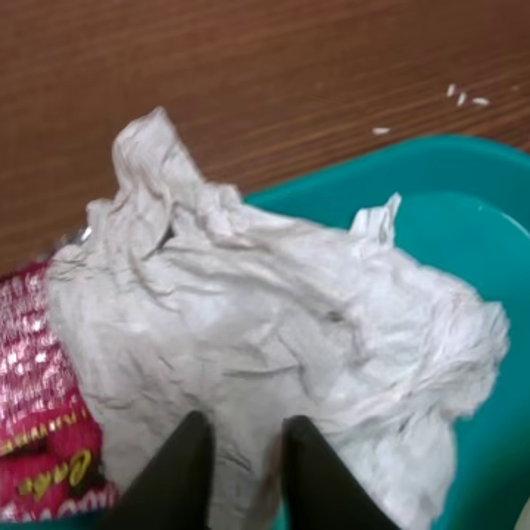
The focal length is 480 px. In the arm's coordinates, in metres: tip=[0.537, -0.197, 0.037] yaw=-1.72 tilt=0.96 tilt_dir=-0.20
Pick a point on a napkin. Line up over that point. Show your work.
Napkin: pixel (265, 308)
Spot straight below the gripper: (243, 439)
Gap right in the picture ≈ 0.005 m
Gap up in the picture ≈ 0.029 m
Picture right, in the arm's axes = (cos(yaw), sin(yaw)) = (cos(-1.72), sin(-1.72)) = (-0.149, -0.989)
Picture up, in the arm's axes = (-sin(yaw), cos(yaw)) = (0.989, -0.149)
Move = gap right × picture right + gap up × picture up = 0.005 × (-0.149, -0.989) + 0.029 × (0.989, -0.149) = (0.028, -0.009) m
New position = tip + move = (0.537, -0.197) + (0.028, -0.009) = (0.565, -0.206) m
Length of the move = √(0.028² + (-0.009)²) = 0.029 m
Lined up before moving (within 0.02 m)? 0.029 ≥ 0.02, so no
